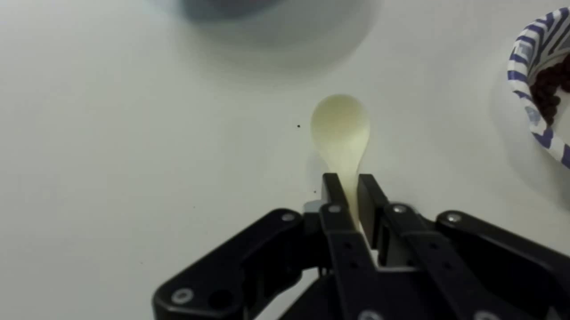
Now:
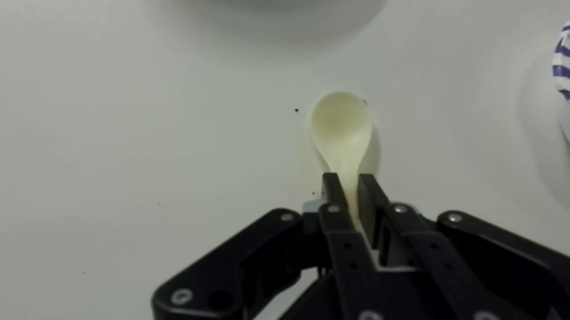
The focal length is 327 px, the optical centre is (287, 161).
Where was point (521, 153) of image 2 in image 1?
[493, 145]
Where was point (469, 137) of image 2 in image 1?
[446, 135]
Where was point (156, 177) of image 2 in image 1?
[191, 187]
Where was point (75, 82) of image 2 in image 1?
[126, 118]
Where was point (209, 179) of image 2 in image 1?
[231, 185]
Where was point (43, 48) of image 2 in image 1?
[101, 94]
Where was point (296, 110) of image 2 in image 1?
[298, 125]
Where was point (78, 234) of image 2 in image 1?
[135, 233]
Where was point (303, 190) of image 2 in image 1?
[304, 189]
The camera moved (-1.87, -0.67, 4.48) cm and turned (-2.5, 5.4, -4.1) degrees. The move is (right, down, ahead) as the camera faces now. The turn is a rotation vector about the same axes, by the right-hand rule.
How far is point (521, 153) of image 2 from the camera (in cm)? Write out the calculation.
In image 1: (493, 145)
Lens distortion: small
Corrected for the turn = (493, 145) rotated by (2.5, -5.4, 4.1) degrees = (454, 145)
Shift in x = 454 - 521 = -67 px
Pixels from centre = 454 - 287 = 167 px
Depth = (focal length * move right - pixels from centre * move ahead) / shift = (327 * (-1.87) - 167 * 4.48) / (-67) = (-611.49 - 748.16) / (-67) = -1359.65 / (-67) = 20.3 cm
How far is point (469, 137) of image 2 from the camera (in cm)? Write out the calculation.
In image 1: (446, 135)
Lens distortion: small
Corrected for the turn = (446, 135) rotated by (2.5, -5.4, 4.1) degrees = (412, 132)
Shift in x = 412 - 469 = -57 px
Pixels from centre = 412 - 287 = 125 px
Depth = (focal length * move right - pixels from centre * move ahead) / shift = (327 * (-1.87) - 125 * 4.48) / (-57) = (-611.49 - 560) / (-57) = -1171.49 / (-57) = 20.6 cm
